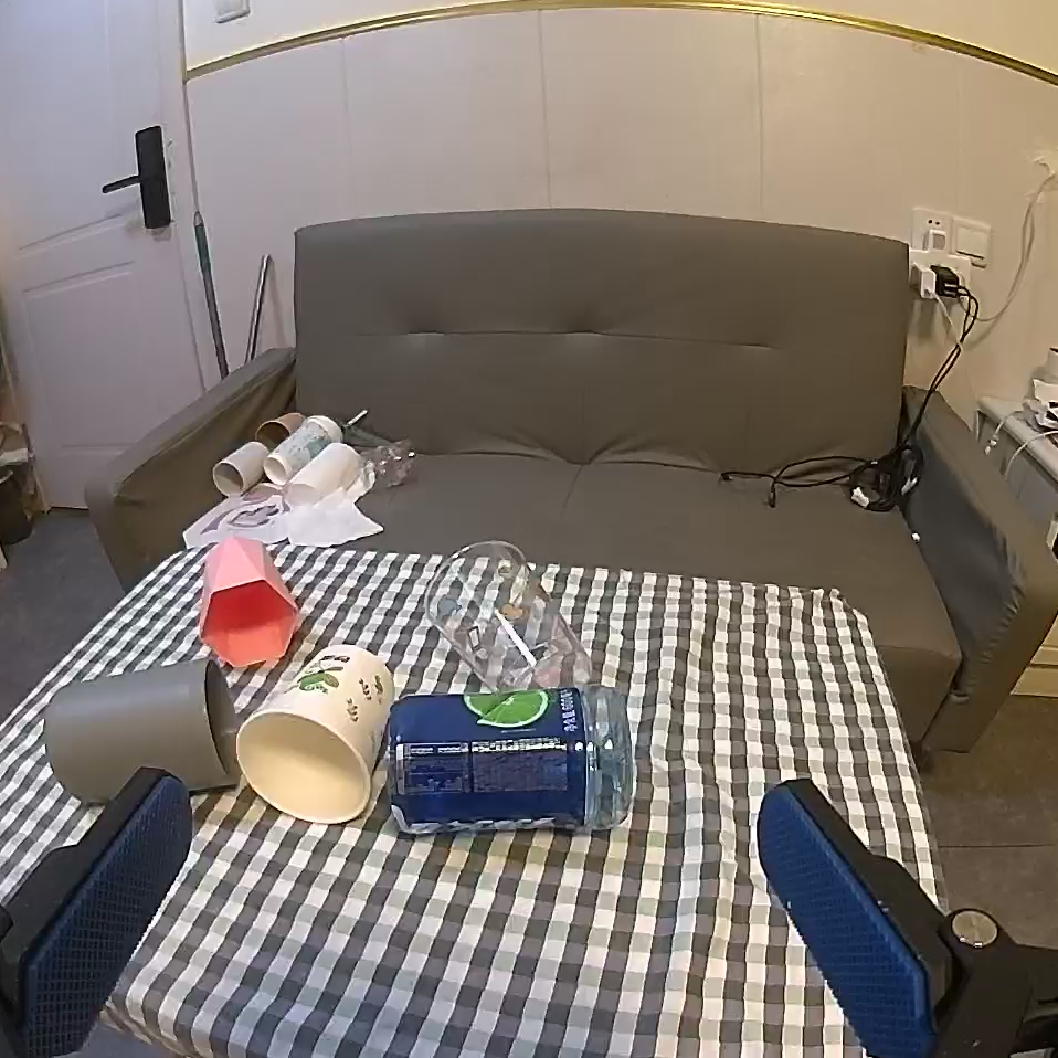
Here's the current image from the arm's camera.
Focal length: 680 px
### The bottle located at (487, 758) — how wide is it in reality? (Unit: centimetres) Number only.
6.4

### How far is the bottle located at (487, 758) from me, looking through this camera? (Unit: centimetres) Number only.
29.4

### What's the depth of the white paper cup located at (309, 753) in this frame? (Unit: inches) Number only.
13.1

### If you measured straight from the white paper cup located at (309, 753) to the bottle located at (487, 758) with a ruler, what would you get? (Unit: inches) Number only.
3.9

